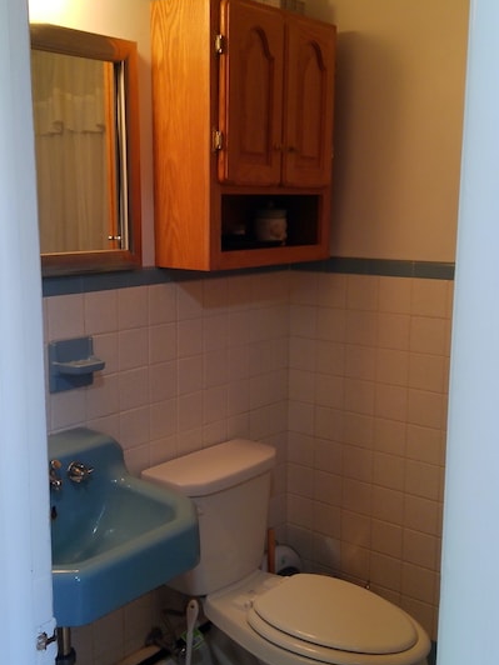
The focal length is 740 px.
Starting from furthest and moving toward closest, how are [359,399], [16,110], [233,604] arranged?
[359,399], [233,604], [16,110]

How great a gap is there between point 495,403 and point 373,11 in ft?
6.77

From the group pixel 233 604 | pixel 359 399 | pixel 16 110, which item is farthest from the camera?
pixel 359 399

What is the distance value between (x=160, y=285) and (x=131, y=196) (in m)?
0.26

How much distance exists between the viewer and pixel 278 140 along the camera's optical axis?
2.00 m

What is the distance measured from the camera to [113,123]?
5.99 feet

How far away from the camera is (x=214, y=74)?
5.93 ft

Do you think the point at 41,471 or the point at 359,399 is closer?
the point at 41,471

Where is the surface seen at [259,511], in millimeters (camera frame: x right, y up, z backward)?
(28, -518, -2122)

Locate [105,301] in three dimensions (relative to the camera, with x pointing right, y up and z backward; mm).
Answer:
(-361, 77, -1839)

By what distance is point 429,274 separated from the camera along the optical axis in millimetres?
2170

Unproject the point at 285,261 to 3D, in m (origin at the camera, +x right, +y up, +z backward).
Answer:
(0.10, 0.20, -2.12)

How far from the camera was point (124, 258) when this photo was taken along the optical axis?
6.08ft

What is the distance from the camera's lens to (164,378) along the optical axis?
6.69 feet

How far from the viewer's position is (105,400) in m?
1.88

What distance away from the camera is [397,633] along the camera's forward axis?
1.79 meters

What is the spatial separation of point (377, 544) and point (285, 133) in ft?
4.26

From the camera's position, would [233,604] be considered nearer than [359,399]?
Yes

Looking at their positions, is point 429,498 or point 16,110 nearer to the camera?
point 16,110

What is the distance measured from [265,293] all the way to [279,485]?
0.68m

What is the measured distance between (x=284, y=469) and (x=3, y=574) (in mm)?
1804

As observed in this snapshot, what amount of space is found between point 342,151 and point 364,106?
148 mm

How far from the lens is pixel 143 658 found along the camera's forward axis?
6.76ft
